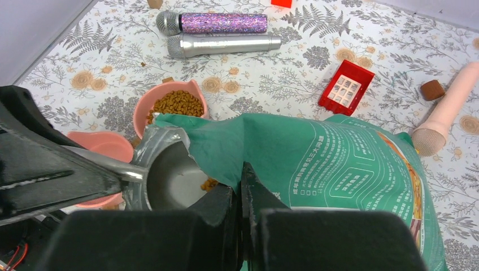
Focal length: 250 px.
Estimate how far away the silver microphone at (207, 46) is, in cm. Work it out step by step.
Physical size ≈ 23.3 cm
Endpoints: (167, 46), (280, 46)
Apparent size = 280 - 167 = 113 px
Distance = focal length * physical size / apparent size = 250 * 23.3 / 113 = 51.5 cm
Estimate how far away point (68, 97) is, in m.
0.50
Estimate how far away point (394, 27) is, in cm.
53.9
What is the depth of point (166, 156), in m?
0.22
